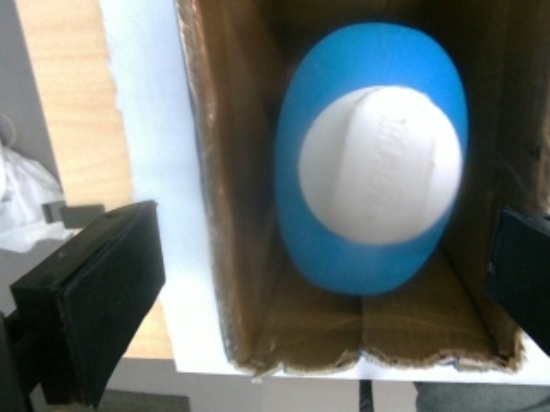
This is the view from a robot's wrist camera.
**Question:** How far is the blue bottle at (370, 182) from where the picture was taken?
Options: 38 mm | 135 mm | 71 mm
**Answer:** 71 mm

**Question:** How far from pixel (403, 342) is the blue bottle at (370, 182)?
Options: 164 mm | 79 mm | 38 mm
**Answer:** 79 mm

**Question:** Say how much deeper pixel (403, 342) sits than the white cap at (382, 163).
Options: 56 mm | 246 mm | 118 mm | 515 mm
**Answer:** 56 mm

